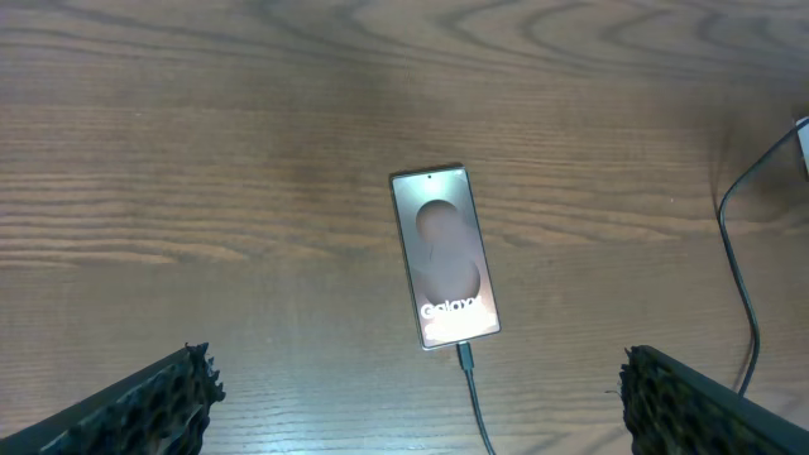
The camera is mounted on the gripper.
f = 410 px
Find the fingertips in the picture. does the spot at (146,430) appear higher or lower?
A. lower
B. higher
A
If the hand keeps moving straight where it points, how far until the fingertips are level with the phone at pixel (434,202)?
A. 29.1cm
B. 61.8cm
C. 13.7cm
A
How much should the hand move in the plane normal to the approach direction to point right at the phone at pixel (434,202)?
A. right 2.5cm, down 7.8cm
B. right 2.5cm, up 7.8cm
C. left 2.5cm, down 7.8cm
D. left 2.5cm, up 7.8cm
A
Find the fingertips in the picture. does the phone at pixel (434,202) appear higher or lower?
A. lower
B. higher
B
